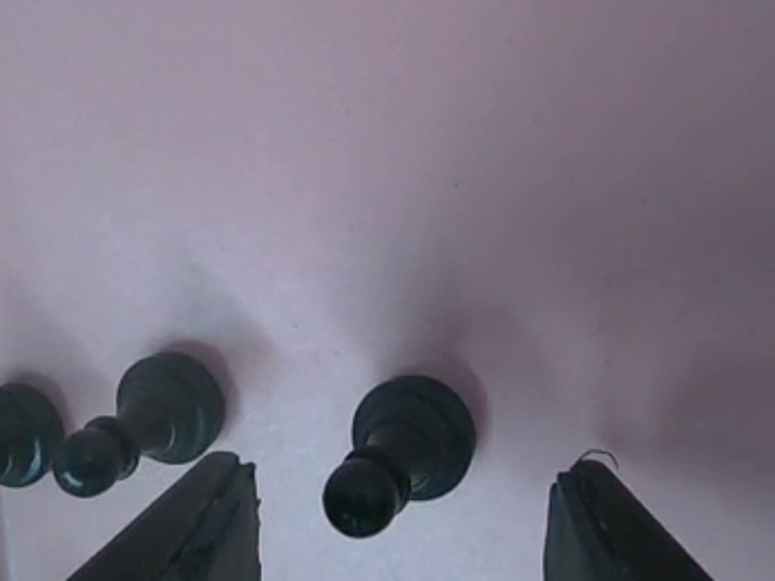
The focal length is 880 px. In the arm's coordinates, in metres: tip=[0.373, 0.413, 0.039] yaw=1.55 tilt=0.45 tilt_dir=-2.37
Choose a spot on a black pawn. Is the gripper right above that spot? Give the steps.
Black pawn: at (412, 432)
Where the gripper would land: (410, 505)
Error right in the picture ≈ -0.004 m
Error up in the picture ≈ 0.004 m
Picture right, in the arm's axes = (cos(yaw), sin(yaw)) = (cos(1.55), sin(1.55)) = (0.021, 1.000)
Picture up, in the arm's axes = (-sin(yaw), cos(yaw)) = (-1.000, 0.021)
Move = error right × picture right + error up × picture up = -0.004 × (0.021, 1.000) + 0.004 × (-1.000, 0.021) = (-0.004, -0.004) m
New position = tip + move = (0.373, 0.413) + (-0.004, -0.004) = (0.369, 0.409) m
Distance to move = √((-0.004)² + (-0.004)²) = 0.006 m
Lined up (within 0.02 m)? 0.006 < 0.02, so yes
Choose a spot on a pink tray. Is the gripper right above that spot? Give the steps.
Pink tray: at (537, 56)
Where the gripper would land: (410, 505)
Error right in the picture ≈ 0.009 m
Error up in the picture ≈ 0.048 m
Picture right, in the arm's axes = (cos(yaw), sin(yaw)) = (cos(1.55), sin(1.55)) = (0.021, 1.000)
Picture up, in the arm's axes = (-sin(yaw), cos(yaw)) = (-1.000, 0.021)
Move = error right × picture right + error up × picture up = 0.009 × (0.021, 1.000) + 0.048 × (-1.000, 0.021) = (-0.048, 0.010) m
New position = tip + move = (0.373, 0.413) + (-0.048, 0.010) = (0.325, 0.423) m
Distance to move = √((-0.048)² + 0.010²) = 0.049 m
Lined up (within 0.02 m)? 0.049 ≥ 0.02, so no
